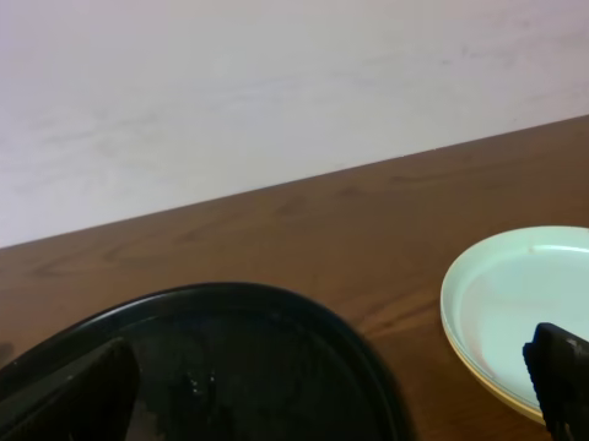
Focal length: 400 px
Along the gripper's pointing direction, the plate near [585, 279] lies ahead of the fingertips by 8 inches.
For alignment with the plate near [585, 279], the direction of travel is right.
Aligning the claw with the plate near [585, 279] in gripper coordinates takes 8 inches right and 4 inches down.
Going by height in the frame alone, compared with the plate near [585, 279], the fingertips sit lower.
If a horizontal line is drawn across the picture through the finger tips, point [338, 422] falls below it.
